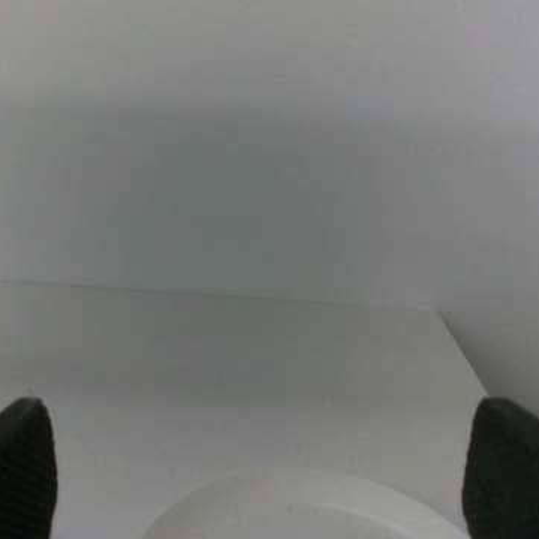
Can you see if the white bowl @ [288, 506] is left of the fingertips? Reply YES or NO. NO
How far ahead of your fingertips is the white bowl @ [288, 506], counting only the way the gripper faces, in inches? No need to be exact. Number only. 9
